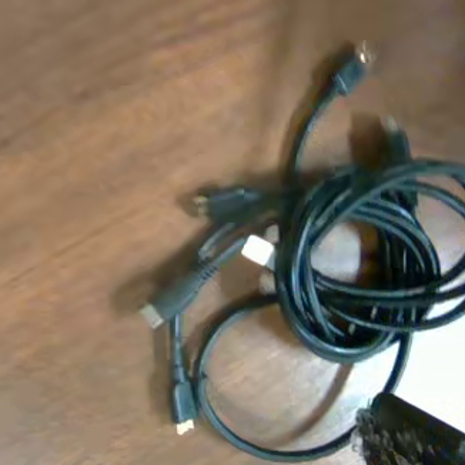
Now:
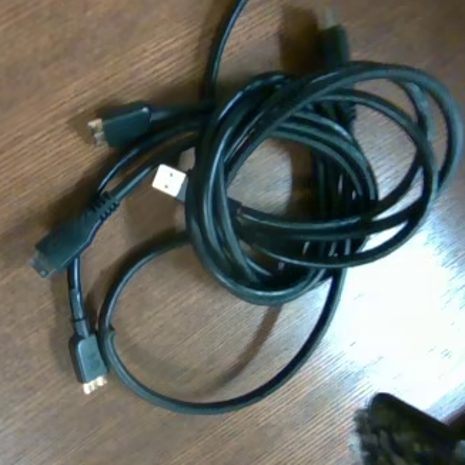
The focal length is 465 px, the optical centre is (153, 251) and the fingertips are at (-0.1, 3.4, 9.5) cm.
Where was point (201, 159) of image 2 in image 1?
[290, 232]
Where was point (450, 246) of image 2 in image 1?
out of view
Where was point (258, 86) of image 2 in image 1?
[340, 175]
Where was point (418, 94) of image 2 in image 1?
out of view
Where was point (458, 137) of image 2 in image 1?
out of view
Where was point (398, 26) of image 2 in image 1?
[449, 132]
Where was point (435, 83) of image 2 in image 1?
out of view
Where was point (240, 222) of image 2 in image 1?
[319, 288]
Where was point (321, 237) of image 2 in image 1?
[389, 304]
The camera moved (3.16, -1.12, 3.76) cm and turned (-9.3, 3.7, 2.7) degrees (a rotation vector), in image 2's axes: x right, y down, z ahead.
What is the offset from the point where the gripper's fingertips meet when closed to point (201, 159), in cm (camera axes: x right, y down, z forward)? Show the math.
Same point in image 1: (290, 232)
Lens distortion: small
Without the rotation = (290, 232) rotated by (9.3, -3.7, -2.7) degrees = (258, 150)
Parallax in x = 258 - 201 = 57 px
Pixels from centre = 258 - 153 = 105 px
Depth = (focal length · move right - pixels from centre · move ahead) / parallax = (465 · 3.16 - 105 · 3.76) / 57 = (1469.4 - 394.8) / 57 = 1074.6 / 57 = 18.9 cm
Right of the camera = (x - centre x) · depth / focal length = (201 - 153) · 18.9 / 465 = 2.0 cm
Down from the camera = (y - centre y) · depth / focal length = (159 - 251) · 18.9 / 465 = -3.7 cm
Offset = (right, down, depth) - fingertips = (2.0, -3.7, 18.9) - (-0.1, 3.4, 9.5) = (2.1, -7.1, 9.4) cm
Between the fingers? no
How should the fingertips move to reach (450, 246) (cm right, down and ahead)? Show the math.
Same point in image 1: out of view, so can't triangulate
Estimated depth ≈ 24.8 cm
Right of the camera ≈ 16.0 cm
Down from the camera ≈ -0.3 cm
Offset = (right, down, depth) - fingertips = (16.0, -0.3, 24.8) - (-0.1, 3.4, 9.5) = (16.1, -3.7, 15.3) cm
Between the fingers? no
